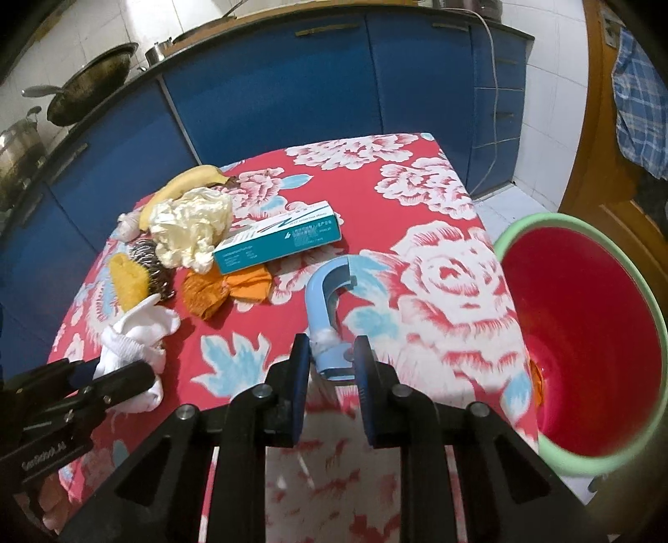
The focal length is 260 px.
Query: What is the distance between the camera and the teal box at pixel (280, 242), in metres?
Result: About 0.17 m.
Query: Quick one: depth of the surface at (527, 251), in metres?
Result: About 0.20 m.
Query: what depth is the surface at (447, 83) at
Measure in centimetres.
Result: About 54 cm.
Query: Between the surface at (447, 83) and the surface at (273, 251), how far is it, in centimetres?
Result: About 77 cm.
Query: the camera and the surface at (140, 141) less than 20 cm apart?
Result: No.
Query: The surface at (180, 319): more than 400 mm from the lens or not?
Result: No.
